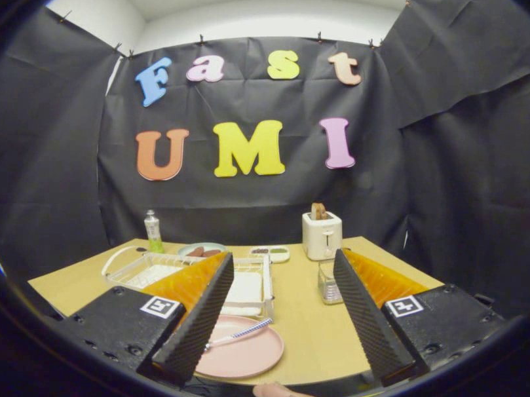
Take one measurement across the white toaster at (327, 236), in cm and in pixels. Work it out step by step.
True size ≈ 13.6 cm
Edges: (302, 236), (342, 236)
Apparent size = 342 - 302 = 40 px
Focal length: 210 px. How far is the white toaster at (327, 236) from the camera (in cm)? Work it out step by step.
Distance = focal length × true size / apparent size = 210 × 13.6 / 40 = 71.4 cm
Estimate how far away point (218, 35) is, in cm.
109.1
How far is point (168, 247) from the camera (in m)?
0.780
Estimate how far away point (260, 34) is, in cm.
112.1
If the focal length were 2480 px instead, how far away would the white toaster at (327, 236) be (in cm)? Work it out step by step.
Distance = focal length × true size / apparent size = 2480 × 13.6 / 40 = 843.2 cm
